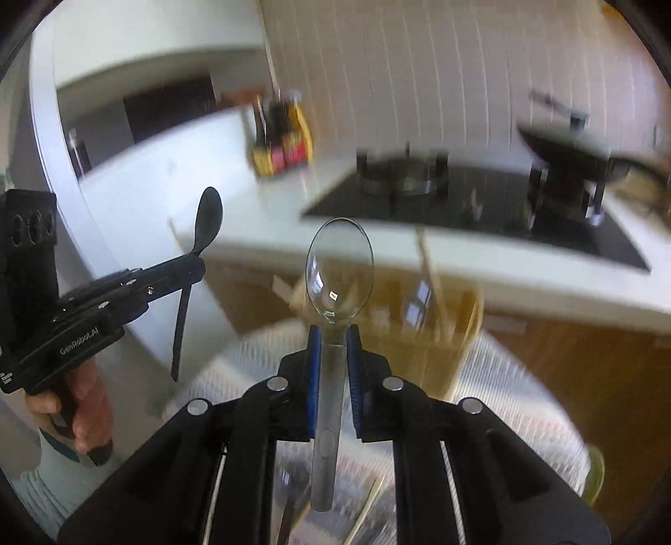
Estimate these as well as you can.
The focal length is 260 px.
What distance separates the surface at (361, 85) from the surface at (212, 313)? Tell me briefly.
88.7 centimeters or so.

What is the distance between the surface at (338, 109) and the surface at (277, 226), measured point to point? Tell me briefly.
~58.0 centimeters

In three-dimensional space, how far apart are the surface at (303, 427) and the surface at (230, 282)? Answer in a sentence.
That's roughly 60.8 centimeters.

How much more depth does the surface at (230, 282) have than the surface at (277, 226)? Answer in a sentence.
Depth difference is 12.7 centimeters.

What is the depth separation between the surface at (524, 279) and the surface at (212, 313), the farther of the two? Tell me briefly.
46.7 centimeters, approximately.

Distance of the surface at (338, 109) from the lens? Tell me briefly.
Around 78.4 centimeters.

Estimate how far from the lens the surface at (303, 427) is. Tell me briefly.
Estimated at 6.9 centimeters.

